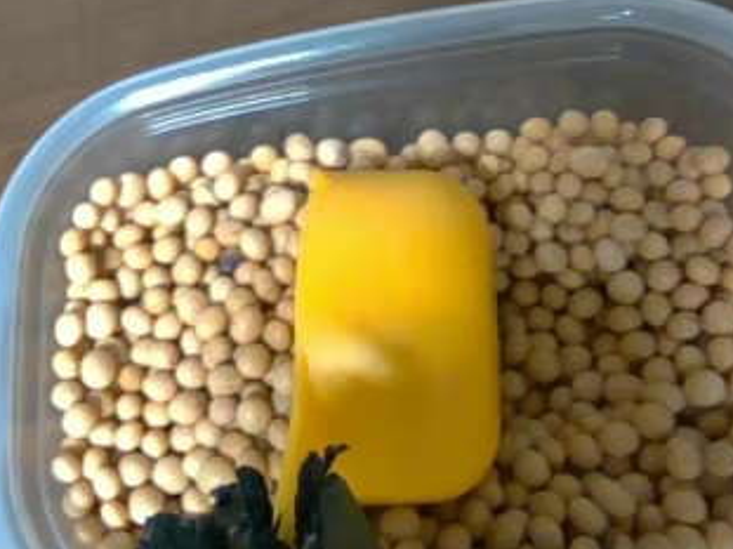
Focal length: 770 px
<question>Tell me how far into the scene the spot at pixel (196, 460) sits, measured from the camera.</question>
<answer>0.141 meters</answer>
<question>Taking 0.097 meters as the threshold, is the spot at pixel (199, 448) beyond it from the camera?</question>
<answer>yes</answer>
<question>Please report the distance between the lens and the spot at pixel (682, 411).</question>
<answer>0.154 meters</answer>
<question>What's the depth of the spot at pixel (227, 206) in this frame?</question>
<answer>0.167 meters</answer>
